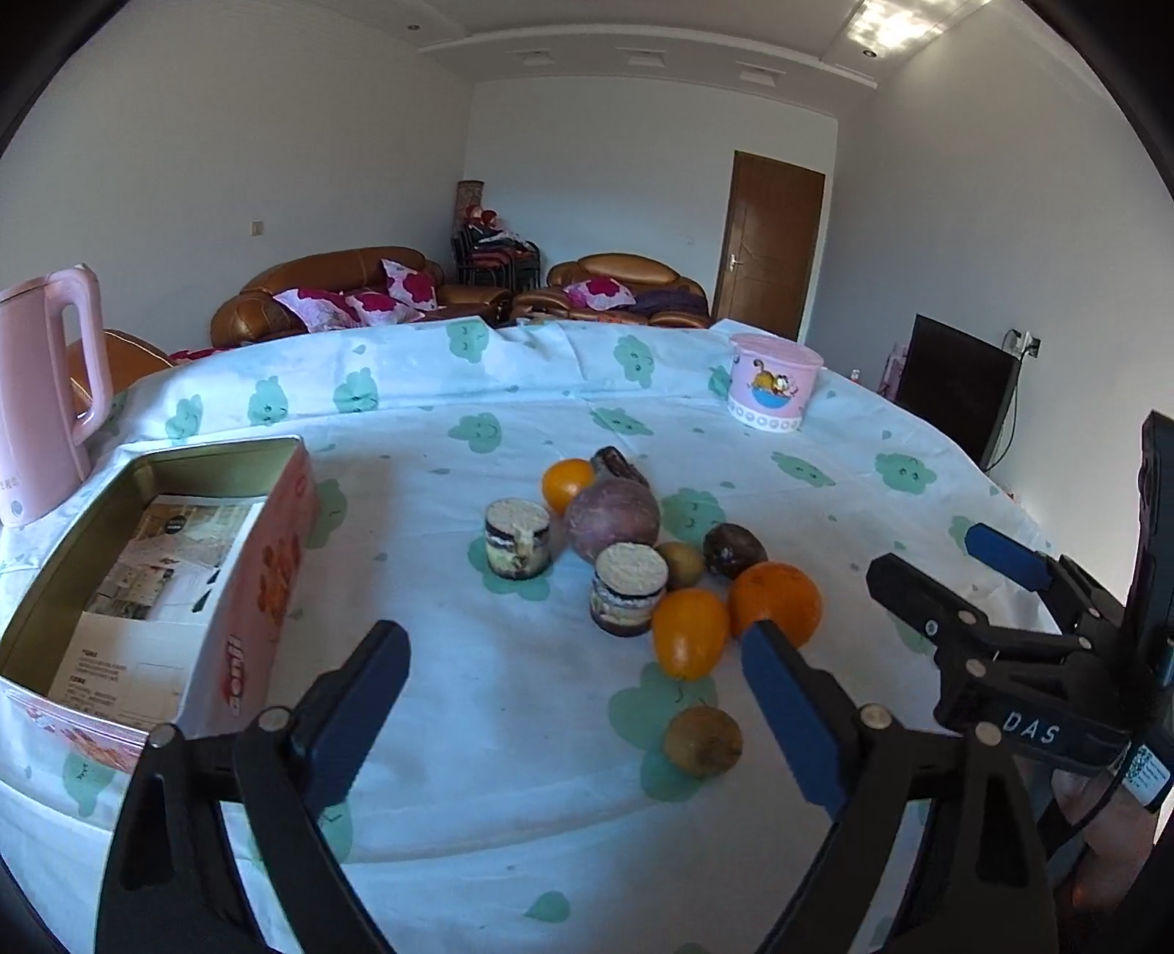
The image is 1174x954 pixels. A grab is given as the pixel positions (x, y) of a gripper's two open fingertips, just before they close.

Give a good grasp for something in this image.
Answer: [[570, 612], [725, 575]]

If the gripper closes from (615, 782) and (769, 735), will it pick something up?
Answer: Yes

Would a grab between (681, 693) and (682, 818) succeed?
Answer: Yes

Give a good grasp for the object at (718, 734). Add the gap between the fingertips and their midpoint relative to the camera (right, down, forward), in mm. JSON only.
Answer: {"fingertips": [[641, 717], [751, 787]], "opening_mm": 51, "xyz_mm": [44, 92, 142]}

